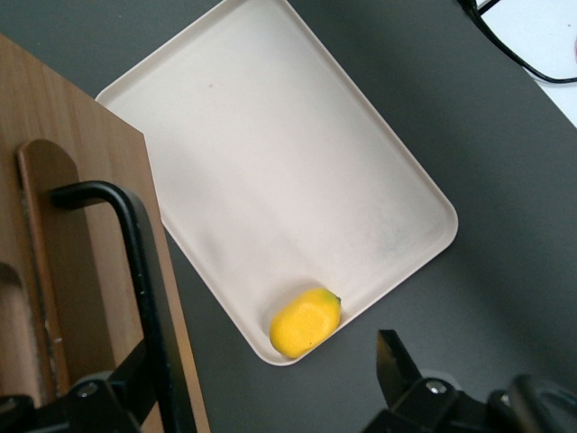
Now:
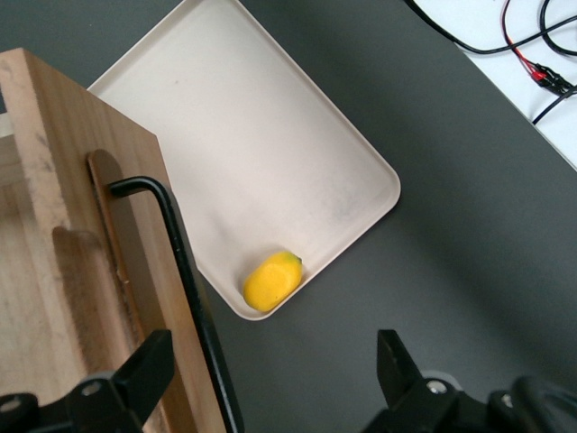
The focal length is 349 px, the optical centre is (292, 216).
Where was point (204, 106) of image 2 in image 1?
[239, 115]
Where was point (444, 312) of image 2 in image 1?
[500, 372]
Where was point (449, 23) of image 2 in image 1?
[518, 46]
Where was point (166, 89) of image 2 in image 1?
[197, 93]
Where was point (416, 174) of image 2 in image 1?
[474, 210]
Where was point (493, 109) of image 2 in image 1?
[564, 144]
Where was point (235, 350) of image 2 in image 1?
[253, 399]
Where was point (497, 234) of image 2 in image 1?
[564, 285]
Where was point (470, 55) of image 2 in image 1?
[540, 83]
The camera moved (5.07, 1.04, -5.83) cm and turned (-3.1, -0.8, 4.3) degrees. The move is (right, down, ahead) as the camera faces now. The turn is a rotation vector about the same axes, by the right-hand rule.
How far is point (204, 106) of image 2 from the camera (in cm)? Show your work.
Match in image 1: (239, 115)
Lens distortion: small
With the camera's turn undone = (239, 115) rotated by (3.1, 0.8, -4.3) degrees = (235, 99)
Disparity in x = 235 − 204 = 31 px
Pixels from centre = 235 − 292 = -57 px
Depth = (focal length × move right − pixels from centre × move ahead) ÷ disparity = (349 × 5.07 − (-57) × (-5.83)) ÷ 31 = (1769.43 − 332.31) ÷ 31 = 1437.12 ÷ 31 = 46.4 cm
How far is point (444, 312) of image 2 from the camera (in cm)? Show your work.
Match in image 1: (500, 372)
Lens distortion: small
With the camera's turn undone = (500, 372) rotated by (3.1, 0.8, -4.3) degrees = (512, 335)
Disparity in x = 512 − 444 = 68 px
Pixels from centre = 512 − 292 = 220 px
Depth = (focal length × move right − pixels from centre × move ahead) ÷ disparity = (349 × 5.07 − 220 × (-5.83)) ÷ 68 = (1769.43 − (-1282.6)) ÷ 68 = 3052.03 ÷ 68 = 44.9 cm
